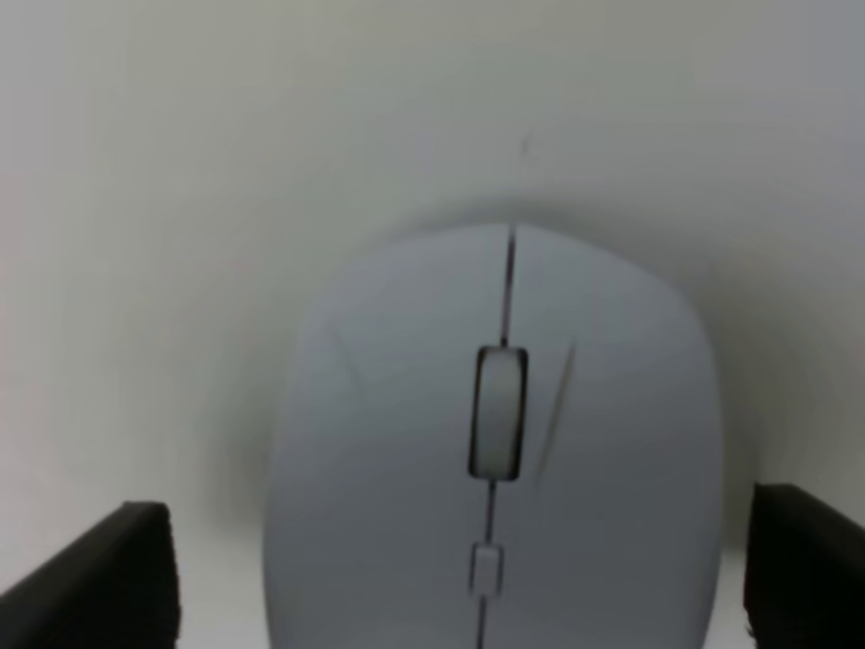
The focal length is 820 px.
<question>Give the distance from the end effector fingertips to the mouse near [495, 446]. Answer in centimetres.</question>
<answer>2.4 cm</answer>
